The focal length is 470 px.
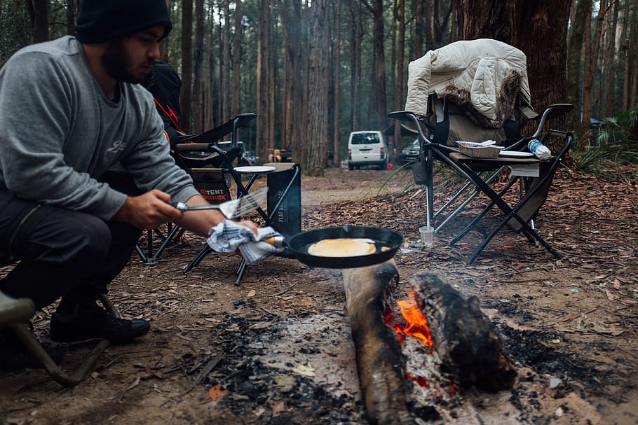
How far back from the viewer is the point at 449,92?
4.87 m

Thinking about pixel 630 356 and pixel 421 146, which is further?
pixel 421 146

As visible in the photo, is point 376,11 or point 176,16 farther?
point 176,16

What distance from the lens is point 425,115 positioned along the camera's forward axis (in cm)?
468

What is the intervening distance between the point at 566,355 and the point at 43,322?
9.02 feet

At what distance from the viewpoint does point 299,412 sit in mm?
1772

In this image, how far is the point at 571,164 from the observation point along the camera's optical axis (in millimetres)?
6316

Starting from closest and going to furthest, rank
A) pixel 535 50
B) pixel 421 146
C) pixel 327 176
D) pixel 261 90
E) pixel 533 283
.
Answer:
pixel 533 283, pixel 421 146, pixel 535 50, pixel 327 176, pixel 261 90

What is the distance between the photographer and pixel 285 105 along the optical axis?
25172mm

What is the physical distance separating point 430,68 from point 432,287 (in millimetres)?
3196

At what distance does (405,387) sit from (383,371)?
0.09 meters

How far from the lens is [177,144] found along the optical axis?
4070mm

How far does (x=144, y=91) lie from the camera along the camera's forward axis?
93.0 inches

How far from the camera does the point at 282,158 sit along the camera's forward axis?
2256 centimetres

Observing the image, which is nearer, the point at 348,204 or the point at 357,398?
the point at 357,398

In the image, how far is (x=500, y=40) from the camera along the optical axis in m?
5.93

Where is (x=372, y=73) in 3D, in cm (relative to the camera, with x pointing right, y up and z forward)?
(325, 847, 2877)

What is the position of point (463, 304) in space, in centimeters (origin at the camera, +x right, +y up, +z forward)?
(60, -38, 197)

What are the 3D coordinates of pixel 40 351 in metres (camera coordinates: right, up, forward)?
(-1.06, -0.53, 1.81)

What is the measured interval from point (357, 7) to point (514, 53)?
79.7 feet

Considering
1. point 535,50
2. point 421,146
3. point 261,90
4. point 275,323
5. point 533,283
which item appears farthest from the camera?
point 261,90

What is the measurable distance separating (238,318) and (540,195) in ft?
8.29

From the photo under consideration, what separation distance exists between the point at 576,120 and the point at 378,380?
391 inches
